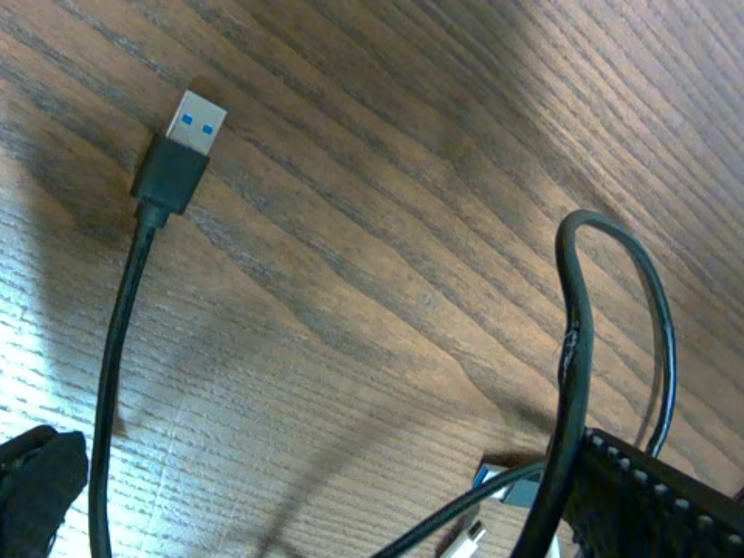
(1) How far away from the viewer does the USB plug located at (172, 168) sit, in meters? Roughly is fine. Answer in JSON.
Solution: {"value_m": 0.13}
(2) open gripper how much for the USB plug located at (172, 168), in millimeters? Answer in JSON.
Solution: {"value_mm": 14}
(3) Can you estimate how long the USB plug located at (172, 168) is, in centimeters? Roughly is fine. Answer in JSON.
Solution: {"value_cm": 3}
